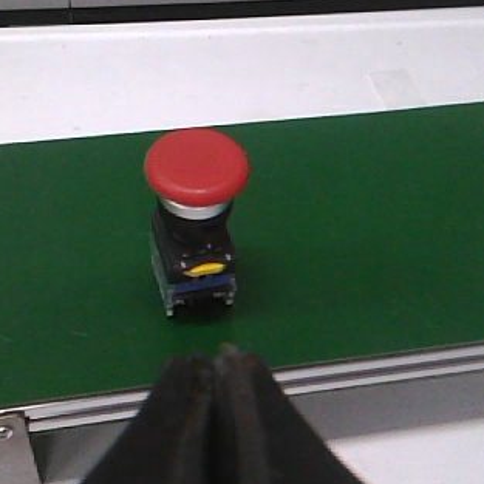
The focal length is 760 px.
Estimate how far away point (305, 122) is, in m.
0.407
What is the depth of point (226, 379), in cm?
10.7
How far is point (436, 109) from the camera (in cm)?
42.0
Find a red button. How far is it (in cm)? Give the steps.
Pixel: (195, 166)
Edges: (144, 167), (248, 167)
Size in the image = 248 - 144 = 104 px
Actual size: about 3.7 cm
Depth = focal length * actual size / size in the image = 760 * 3.7 / 104 = 27.0 cm
